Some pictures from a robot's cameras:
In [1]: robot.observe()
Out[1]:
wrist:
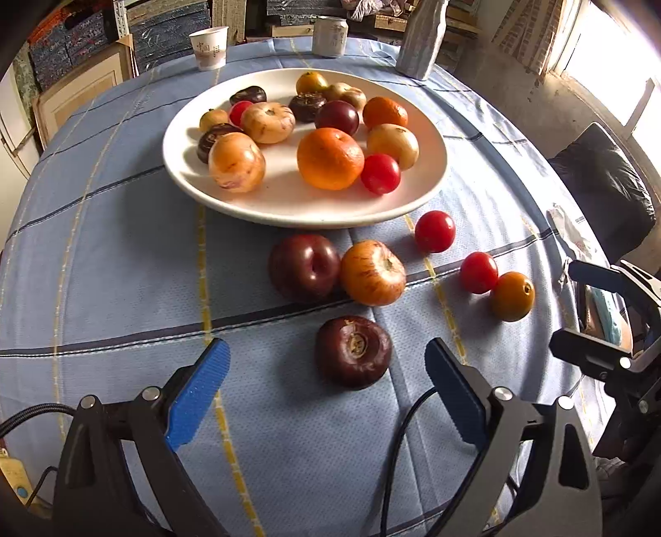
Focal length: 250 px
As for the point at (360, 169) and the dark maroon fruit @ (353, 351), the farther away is the point at (360, 169).
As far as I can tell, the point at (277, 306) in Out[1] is 0.15 m from the camera.
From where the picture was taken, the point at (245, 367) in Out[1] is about 0.13 m away.
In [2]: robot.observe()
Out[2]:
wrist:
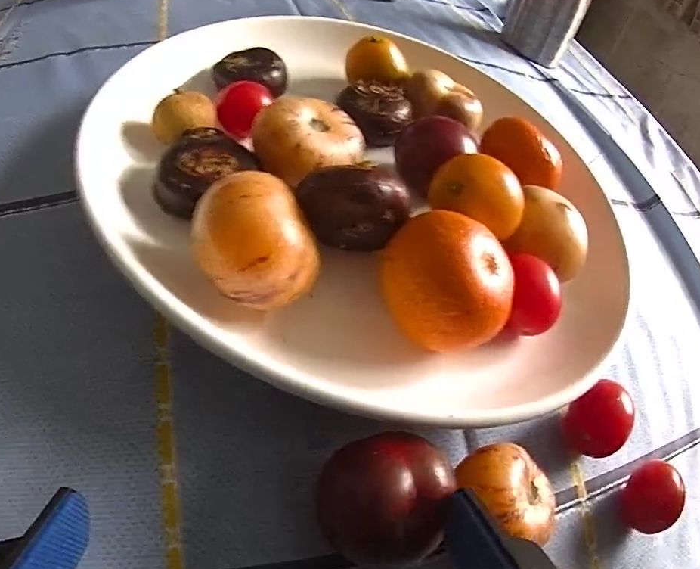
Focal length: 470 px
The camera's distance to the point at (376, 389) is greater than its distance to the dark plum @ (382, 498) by 0.03 m.
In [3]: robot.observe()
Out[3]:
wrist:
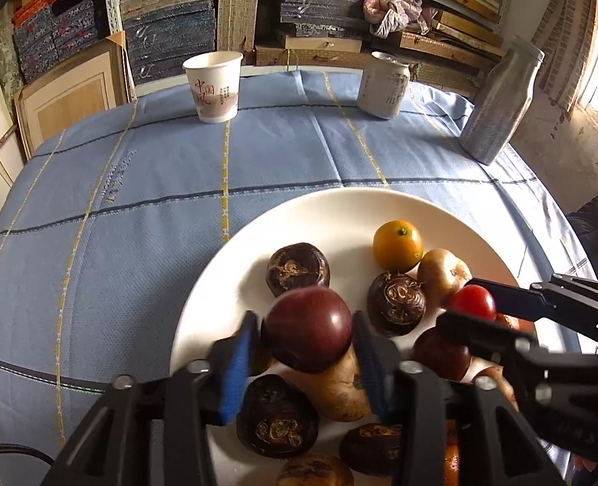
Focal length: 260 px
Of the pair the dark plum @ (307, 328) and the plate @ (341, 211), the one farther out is the plate.
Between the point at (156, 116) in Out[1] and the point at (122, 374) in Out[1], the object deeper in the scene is the point at (156, 116) in Out[1].
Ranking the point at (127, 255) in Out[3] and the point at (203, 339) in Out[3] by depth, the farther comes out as the point at (127, 255) in Out[3].
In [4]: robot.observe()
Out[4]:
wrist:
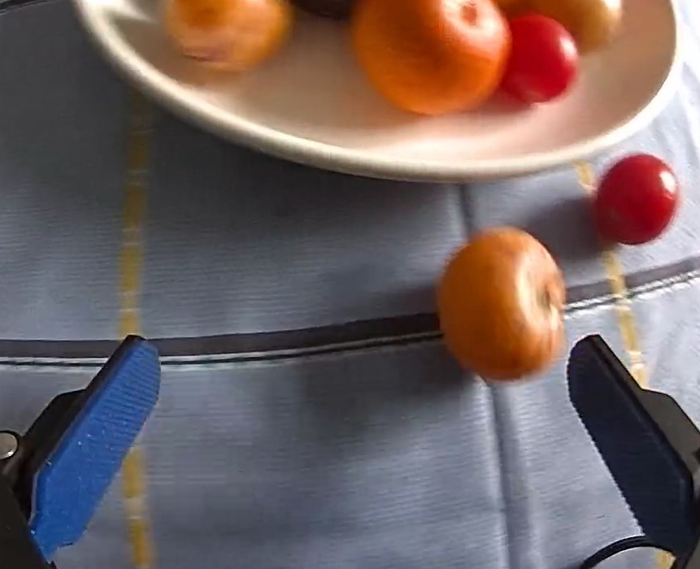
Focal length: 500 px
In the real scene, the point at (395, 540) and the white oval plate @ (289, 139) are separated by 0.11 m, point to point.
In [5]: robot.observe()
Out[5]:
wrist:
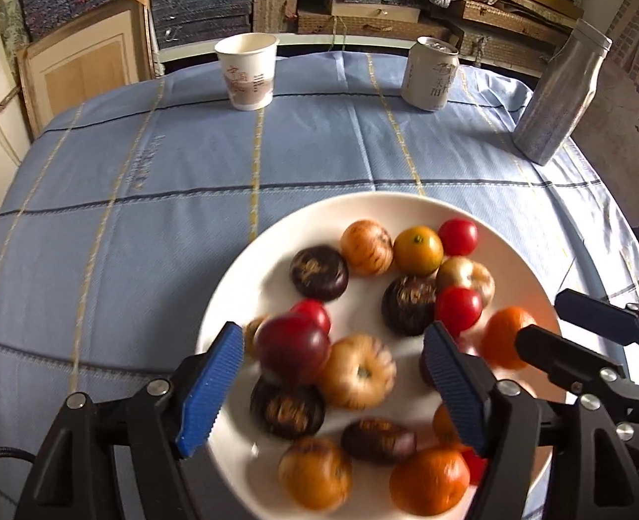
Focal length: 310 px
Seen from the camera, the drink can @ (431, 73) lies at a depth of 0.30 m.
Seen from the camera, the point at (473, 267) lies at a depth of 0.20 m.
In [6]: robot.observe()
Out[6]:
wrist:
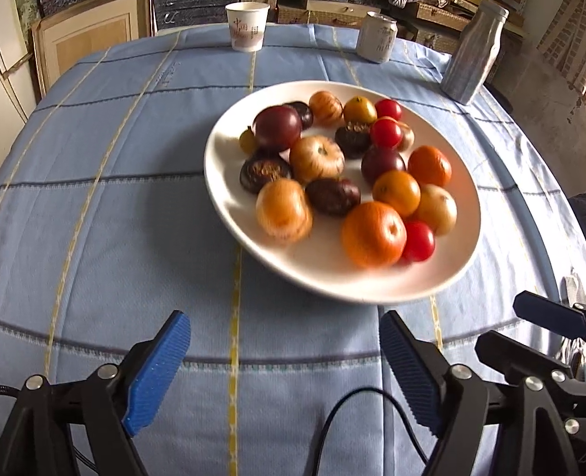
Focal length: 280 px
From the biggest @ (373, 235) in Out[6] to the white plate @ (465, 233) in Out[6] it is 0.11 m.
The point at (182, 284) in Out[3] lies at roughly 0.18 m from the camera.
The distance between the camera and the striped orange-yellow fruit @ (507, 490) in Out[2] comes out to 0.12 m.
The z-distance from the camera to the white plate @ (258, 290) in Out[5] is 0.20 m.
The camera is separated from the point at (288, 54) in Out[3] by 0.92 m.
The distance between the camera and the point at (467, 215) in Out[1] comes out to 0.21 m.
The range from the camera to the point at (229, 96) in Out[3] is 0.28 m.
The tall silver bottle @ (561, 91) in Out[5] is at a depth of 0.24 m.
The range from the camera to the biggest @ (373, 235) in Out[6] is 0.18 m.
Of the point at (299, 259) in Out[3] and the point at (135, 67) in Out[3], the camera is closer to the point at (299, 259) in Out[3].
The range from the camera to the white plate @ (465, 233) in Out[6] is 0.22 m.
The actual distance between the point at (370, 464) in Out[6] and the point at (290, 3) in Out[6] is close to 1.53 m.
